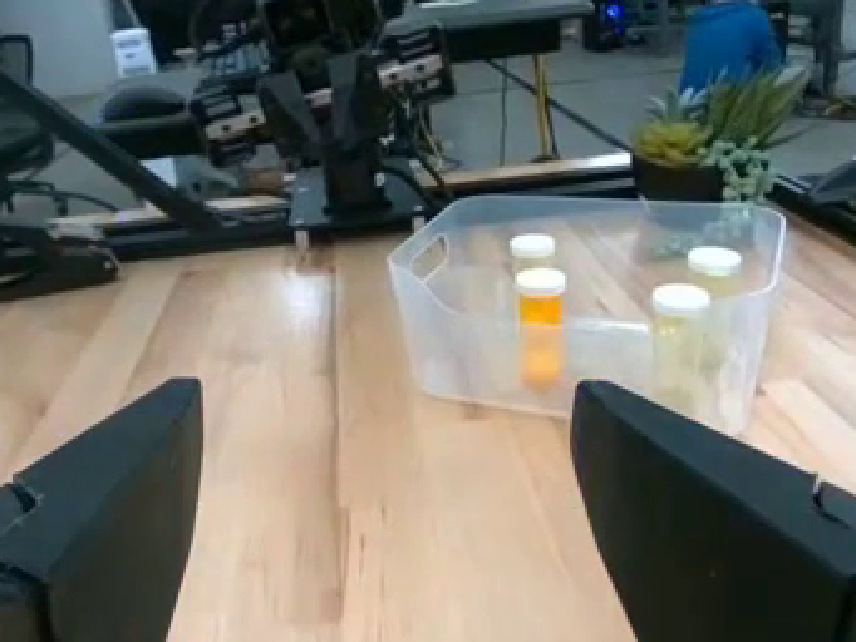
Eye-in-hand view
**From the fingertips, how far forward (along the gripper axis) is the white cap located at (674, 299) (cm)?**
around 27.8 centimeters

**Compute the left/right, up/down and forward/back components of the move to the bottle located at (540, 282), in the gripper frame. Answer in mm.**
109 millimeters to the right, 106 millimeters down, 318 millimeters forward

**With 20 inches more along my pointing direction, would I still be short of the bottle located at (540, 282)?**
no

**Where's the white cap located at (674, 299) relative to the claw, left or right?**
right

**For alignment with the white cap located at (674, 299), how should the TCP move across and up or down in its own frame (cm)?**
16.5 centimeters to the right, 10.0 centimeters down

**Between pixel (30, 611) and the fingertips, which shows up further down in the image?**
pixel (30, 611)

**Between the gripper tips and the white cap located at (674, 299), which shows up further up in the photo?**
the white cap located at (674, 299)

